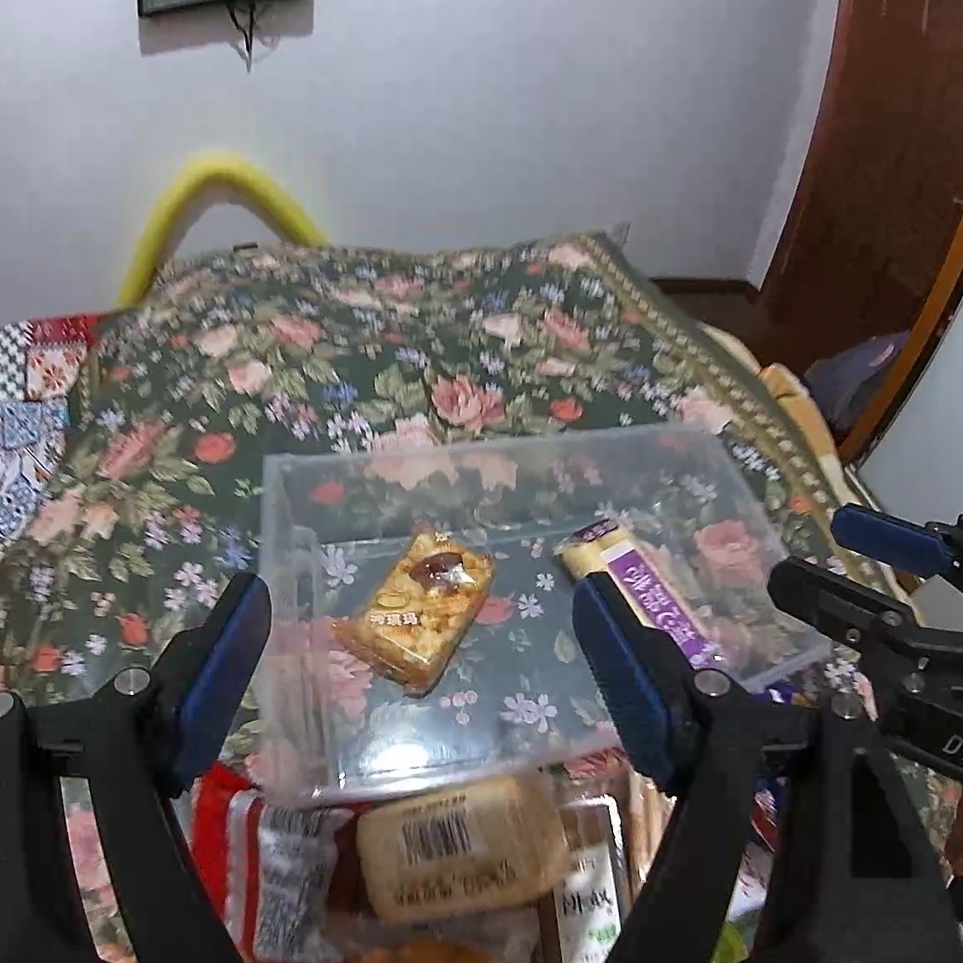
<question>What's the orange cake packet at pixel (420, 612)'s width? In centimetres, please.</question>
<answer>It measures about 4.7 cm.</answer>
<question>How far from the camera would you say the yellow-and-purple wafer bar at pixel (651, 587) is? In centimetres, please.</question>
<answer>It's about 25.1 cm away.</answer>
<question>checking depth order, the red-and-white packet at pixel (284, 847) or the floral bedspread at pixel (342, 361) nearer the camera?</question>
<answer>The red-and-white packet is closest.</answer>
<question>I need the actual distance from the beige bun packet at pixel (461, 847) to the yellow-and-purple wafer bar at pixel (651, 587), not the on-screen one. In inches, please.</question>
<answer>About 6.7 in apart.</answer>
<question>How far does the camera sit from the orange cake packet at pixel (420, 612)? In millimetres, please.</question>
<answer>Somewhere near 232 mm.</answer>
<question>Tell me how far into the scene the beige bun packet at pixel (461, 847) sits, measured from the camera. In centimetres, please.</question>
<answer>Approximately 14.4 cm.</answer>
